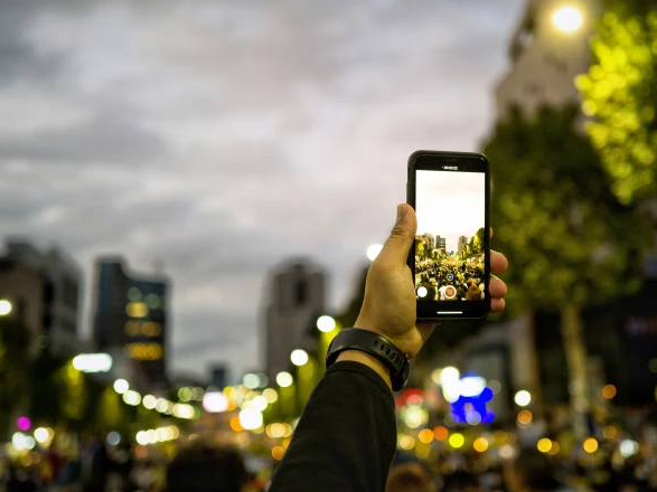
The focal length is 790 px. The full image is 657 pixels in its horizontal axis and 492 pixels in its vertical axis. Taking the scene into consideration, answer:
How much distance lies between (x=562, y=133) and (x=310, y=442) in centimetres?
3518

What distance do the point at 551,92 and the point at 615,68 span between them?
1333 inches

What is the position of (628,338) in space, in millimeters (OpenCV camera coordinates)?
(17549, 5402, 45854)

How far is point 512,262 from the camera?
33877 millimetres

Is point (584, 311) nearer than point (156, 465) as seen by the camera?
No

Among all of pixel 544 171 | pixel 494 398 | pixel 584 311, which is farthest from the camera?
pixel 494 398

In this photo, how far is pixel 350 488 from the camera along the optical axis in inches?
57.1

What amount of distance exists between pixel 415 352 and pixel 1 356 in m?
57.8

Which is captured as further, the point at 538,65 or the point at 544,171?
the point at 538,65

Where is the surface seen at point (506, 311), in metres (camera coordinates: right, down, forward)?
(10.11, 3.72, 44.63)

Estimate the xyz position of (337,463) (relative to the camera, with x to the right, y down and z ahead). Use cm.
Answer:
(2, 40, 146)

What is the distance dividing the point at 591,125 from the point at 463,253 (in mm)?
20816

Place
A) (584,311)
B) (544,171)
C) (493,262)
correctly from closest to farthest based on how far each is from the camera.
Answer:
(493,262) → (544,171) → (584,311)

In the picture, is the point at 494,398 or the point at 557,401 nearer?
the point at 557,401

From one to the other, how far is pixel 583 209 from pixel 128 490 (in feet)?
86.5

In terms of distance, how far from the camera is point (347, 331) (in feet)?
5.74

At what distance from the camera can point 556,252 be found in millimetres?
33934

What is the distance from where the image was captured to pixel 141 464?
1314 inches

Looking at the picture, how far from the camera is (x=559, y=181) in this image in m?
34.4

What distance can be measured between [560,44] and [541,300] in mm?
24140

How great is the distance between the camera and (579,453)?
897 inches

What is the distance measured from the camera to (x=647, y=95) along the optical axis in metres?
20.8

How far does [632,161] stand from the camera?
21504 mm
